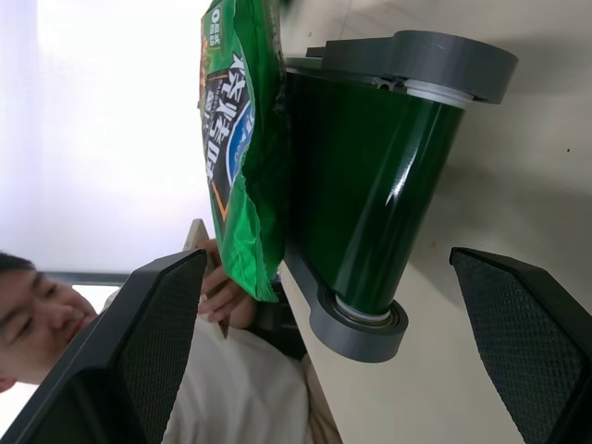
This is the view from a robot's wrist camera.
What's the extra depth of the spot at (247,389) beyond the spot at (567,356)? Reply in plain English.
0.561 m farther.

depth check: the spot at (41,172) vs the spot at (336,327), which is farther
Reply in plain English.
The spot at (41,172).

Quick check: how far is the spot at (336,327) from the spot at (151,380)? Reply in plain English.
Around 0.075 m.

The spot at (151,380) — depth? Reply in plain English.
It's about 0.069 m away.

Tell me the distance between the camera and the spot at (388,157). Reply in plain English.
About 0.114 m.

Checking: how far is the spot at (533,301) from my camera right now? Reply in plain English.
0.068 m or so.

